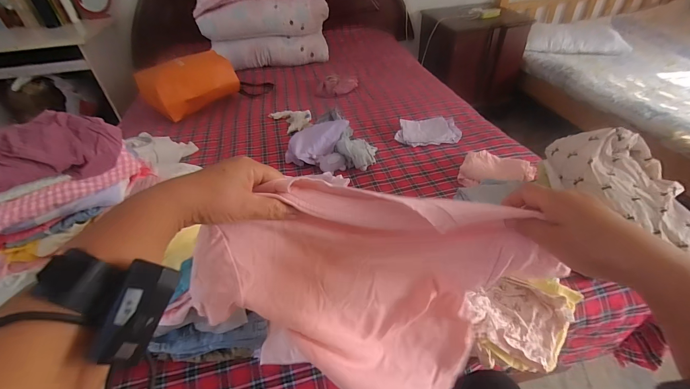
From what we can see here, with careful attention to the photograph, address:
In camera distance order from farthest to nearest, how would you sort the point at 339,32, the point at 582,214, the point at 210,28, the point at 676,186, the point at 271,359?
the point at 339,32, the point at 210,28, the point at 676,186, the point at 271,359, the point at 582,214

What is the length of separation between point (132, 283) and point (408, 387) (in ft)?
1.12

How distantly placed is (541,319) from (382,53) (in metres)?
1.68

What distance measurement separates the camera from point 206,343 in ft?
1.68

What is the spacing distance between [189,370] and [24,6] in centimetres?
257.6

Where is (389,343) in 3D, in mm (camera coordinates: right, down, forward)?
(61, 203, 433)

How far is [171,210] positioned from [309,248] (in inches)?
5.92

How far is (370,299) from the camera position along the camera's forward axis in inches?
15.69

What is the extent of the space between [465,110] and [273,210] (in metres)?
1.13

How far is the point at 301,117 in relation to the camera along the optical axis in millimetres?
1191

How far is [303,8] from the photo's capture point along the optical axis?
1.67 metres

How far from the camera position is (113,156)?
643 millimetres

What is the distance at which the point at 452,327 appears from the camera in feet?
1.43

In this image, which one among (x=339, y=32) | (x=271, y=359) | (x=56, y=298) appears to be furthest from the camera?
(x=339, y=32)

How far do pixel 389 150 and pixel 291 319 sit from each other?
778 mm

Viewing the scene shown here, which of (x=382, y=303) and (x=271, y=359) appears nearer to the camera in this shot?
(x=382, y=303)

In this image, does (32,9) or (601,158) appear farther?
(32,9)

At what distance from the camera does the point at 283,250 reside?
36.1 centimetres

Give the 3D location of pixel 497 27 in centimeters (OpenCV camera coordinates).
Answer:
(90.7, -98.8, 188.3)

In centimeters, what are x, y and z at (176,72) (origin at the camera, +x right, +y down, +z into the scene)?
(-64.5, -46.6, 121.5)

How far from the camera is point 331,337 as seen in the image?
1.263 ft

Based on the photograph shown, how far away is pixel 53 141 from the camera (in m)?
0.59

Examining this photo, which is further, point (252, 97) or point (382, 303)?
point (252, 97)
